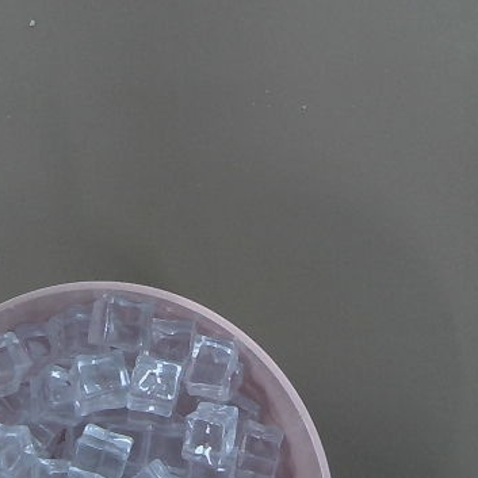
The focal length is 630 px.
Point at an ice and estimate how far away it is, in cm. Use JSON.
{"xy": [211, 367], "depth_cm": 29.3}
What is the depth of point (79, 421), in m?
0.296
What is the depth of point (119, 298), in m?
0.280
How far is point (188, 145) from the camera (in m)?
0.379
